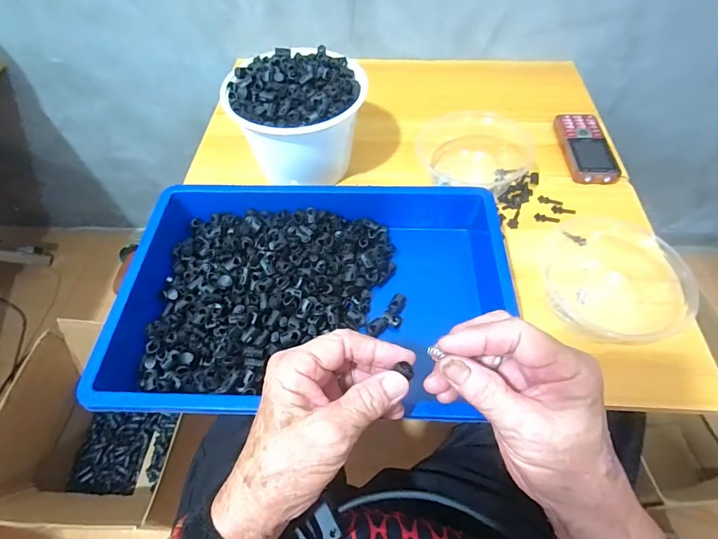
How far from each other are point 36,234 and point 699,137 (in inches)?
71.40

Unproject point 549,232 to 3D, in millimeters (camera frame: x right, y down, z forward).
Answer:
(233, -45, 478)

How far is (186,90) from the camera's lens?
0.788 meters

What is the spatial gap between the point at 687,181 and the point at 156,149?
1244 mm

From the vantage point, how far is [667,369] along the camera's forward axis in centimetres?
37.3

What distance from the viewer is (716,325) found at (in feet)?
2.202

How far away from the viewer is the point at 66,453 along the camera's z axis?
74.7 centimetres

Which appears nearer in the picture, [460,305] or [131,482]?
[460,305]

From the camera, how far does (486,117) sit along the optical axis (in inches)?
18.38

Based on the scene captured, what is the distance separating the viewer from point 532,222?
0.485m

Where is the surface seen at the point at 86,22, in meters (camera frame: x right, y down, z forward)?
(-0.475, -0.431, 0.684)

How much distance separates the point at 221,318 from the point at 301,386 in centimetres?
17.8

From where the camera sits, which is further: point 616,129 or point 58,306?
point 58,306

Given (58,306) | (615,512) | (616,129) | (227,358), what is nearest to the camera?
(615,512)

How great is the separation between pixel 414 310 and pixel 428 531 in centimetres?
19.7

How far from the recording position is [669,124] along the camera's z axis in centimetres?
80.3

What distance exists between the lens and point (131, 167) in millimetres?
939

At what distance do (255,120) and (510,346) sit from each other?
0.344 meters

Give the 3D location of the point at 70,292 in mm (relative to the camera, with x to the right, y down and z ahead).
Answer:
(-771, 61, 1045)

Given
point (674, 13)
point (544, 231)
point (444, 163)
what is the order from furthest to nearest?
point (674, 13)
point (444, 163)
point (544, 231)

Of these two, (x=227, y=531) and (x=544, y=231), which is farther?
(x=544, y=231)

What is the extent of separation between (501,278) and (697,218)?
3.242ft

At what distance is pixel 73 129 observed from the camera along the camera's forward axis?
2.835 feet
